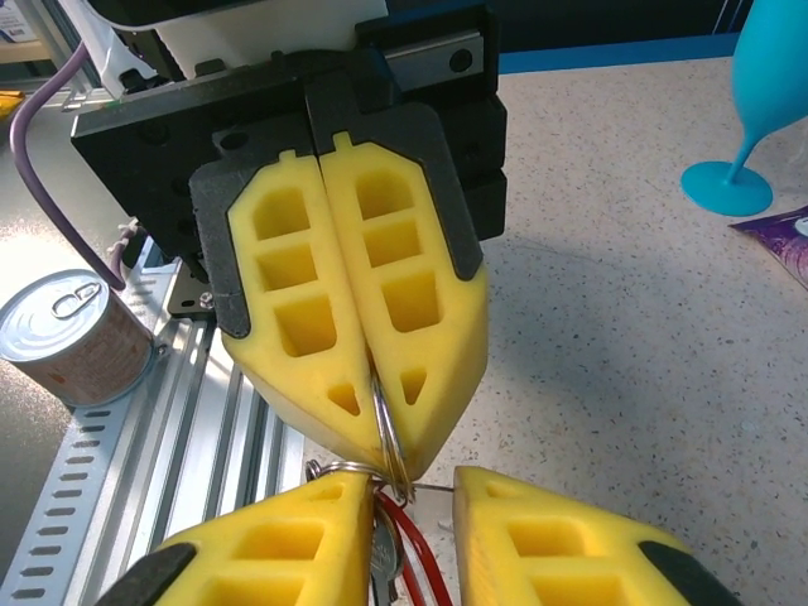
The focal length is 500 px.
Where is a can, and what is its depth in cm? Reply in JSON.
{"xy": [71, 335], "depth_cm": 30.4}
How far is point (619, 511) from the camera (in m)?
0.281
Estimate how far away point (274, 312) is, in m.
0.090
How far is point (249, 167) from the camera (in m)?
0.101
